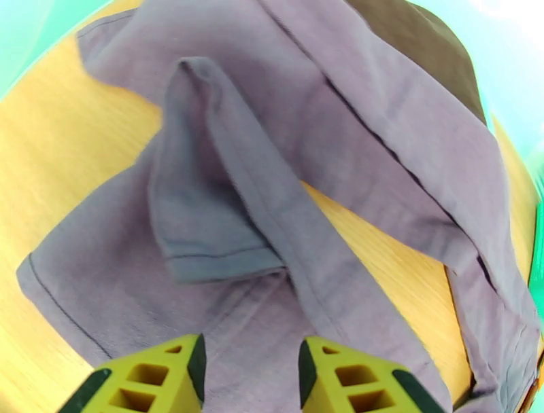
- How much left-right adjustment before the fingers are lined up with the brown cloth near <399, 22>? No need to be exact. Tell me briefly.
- 14 centimetres to the right, roughly.
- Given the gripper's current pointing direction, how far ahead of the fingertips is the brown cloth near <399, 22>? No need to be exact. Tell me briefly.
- 20 centimetres forward.
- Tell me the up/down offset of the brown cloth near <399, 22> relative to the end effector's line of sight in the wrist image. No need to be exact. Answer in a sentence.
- Moving 15 centimetres up aligns it.
